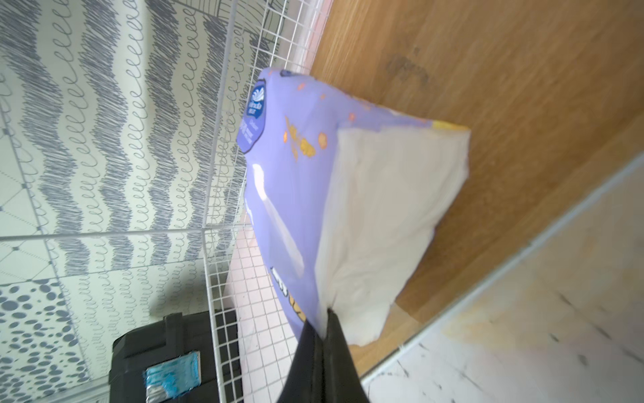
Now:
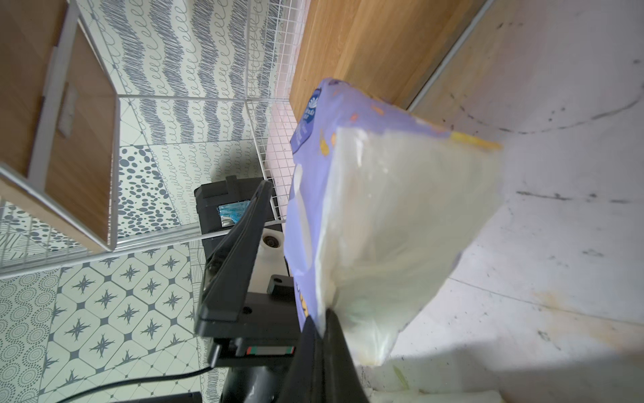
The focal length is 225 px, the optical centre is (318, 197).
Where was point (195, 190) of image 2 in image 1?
[116, 342]
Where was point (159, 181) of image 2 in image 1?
[66, 324]
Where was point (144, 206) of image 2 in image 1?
[31, 362]
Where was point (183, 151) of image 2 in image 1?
[112, 280]
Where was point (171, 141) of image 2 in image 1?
[96, 269]
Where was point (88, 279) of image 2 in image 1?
out of view
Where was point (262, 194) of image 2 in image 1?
moved
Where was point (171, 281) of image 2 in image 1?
out of view
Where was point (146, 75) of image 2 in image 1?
[73, 194]
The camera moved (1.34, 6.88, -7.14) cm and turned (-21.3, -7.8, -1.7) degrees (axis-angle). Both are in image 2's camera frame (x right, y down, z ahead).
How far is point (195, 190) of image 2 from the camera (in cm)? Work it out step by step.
In image 1: (116, 342)
Lens distortion: small, but non-square pixels can throw off triangulation
Estimated depth: about 52.1 cm
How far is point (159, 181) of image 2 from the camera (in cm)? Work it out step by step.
In image 1: (66, 324)
Lens distortion: small, but non-square pixels can throw off triangulation
Estimated depth: about 61.0 cm
